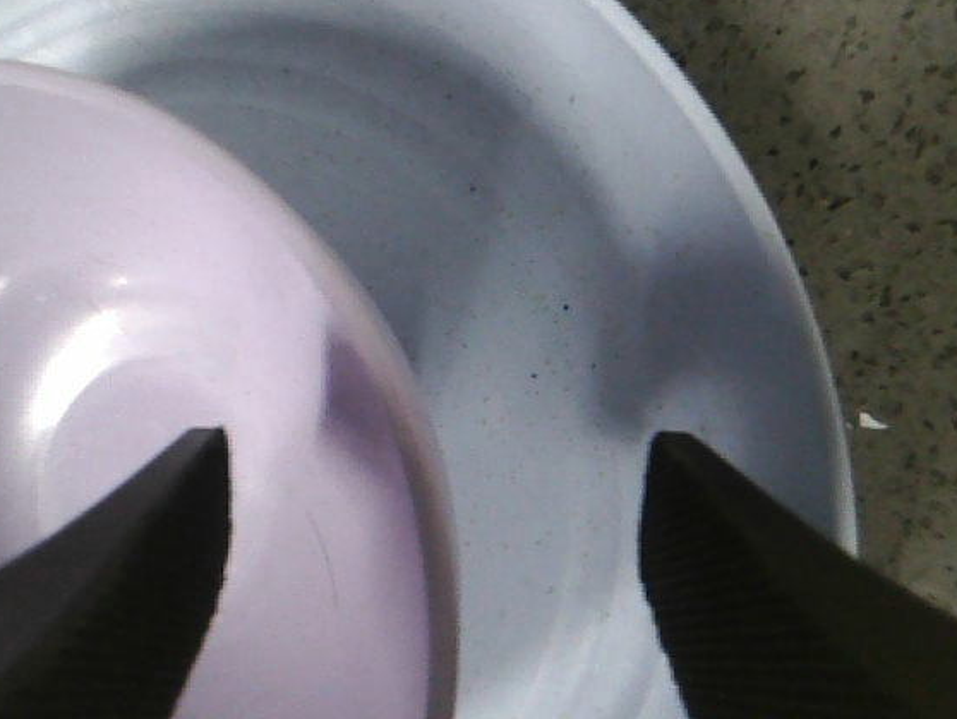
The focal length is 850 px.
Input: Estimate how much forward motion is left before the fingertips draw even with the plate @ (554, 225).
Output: 0.030 m
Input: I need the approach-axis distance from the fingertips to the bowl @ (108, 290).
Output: 0.039 m
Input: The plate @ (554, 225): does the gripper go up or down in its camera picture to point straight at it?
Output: up
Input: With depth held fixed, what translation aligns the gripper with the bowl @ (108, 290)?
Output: left by 0.059 m, up by 0.016 m
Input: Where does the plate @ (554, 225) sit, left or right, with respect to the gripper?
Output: right
